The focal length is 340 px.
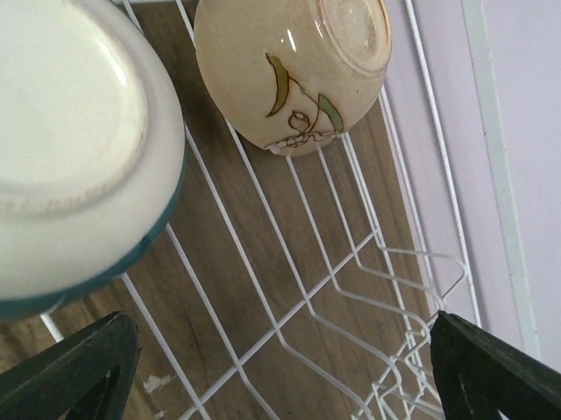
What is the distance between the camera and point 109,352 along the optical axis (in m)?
0.079

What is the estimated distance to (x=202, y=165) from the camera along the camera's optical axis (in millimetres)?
195

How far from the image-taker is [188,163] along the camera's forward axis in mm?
191

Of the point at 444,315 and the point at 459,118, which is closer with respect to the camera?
the point at 444,315

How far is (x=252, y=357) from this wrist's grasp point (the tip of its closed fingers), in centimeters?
13.8

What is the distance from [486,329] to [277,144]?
1.053 ft

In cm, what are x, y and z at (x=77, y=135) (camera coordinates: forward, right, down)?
(8.3, -4.9, -1.8)

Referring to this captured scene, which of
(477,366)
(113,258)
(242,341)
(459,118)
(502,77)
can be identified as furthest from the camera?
(459,118)

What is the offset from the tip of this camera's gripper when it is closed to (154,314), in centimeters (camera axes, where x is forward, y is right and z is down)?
(8.0, -6.5, 2.0)

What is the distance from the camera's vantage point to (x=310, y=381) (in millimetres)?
255

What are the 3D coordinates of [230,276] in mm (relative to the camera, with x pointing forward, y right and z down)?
(209, -29, 41)

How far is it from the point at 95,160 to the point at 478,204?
12.68 inches

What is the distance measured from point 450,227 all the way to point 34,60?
34.9cm

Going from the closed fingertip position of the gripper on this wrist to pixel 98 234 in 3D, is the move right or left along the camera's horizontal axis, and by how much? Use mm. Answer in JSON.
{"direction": "left", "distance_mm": 49}

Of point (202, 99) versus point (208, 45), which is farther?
point (202, 99)

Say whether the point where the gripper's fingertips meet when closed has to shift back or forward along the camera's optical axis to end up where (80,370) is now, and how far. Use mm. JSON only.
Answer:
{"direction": "back", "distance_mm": 26}

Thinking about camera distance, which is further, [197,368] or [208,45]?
[197,368]

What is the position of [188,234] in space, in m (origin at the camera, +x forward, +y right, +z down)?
(0.190, -0.050, 0.014)

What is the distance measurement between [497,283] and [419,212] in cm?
9.9

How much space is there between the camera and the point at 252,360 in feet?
0.717

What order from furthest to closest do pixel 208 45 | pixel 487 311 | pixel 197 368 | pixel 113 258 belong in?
pixel 487 311, pixel 197 368, pixel 208 45, pixel 113 258

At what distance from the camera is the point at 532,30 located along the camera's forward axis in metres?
0.239

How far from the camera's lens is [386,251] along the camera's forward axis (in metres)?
0.325

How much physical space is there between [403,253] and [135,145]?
1.036ft

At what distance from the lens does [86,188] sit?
8.3 centimetres

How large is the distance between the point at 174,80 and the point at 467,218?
11.23 inches

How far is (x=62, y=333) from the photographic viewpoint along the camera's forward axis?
147 mm
